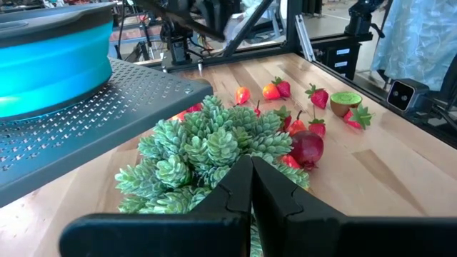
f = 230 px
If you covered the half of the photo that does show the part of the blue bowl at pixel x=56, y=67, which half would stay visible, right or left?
right
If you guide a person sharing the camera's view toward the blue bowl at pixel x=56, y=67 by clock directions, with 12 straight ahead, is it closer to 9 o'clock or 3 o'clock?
9 o'clock
